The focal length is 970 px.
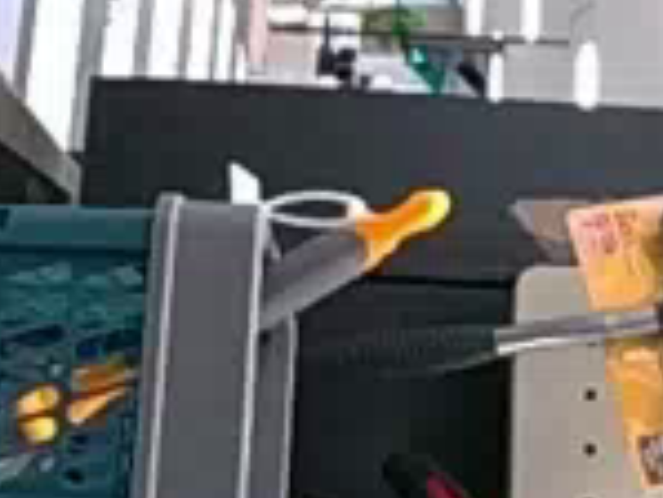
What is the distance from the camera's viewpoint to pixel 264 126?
61.1 cm

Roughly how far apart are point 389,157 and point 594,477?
0.724 feet

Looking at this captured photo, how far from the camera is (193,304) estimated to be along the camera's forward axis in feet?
0.918

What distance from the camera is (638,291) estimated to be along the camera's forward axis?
0.476 metres

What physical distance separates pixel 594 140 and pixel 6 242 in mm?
415

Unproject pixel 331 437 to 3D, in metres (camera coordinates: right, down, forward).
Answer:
(-0.001, 0.108, 0.550)

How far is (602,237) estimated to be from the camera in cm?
48.5

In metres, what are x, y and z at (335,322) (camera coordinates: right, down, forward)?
(0.001, 0.043, 0.560)

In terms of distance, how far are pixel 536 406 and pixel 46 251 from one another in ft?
1.059

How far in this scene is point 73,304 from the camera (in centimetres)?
29.7

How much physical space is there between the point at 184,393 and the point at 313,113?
14.28 inches

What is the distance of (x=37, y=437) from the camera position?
0.291 metres

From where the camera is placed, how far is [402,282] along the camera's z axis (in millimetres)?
576

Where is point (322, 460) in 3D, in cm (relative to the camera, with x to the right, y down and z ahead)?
(-0.6, 12.1, 54.7)

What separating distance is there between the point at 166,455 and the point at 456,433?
11.90 inches

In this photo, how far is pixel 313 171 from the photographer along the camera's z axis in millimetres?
602

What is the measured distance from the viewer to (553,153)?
610mm
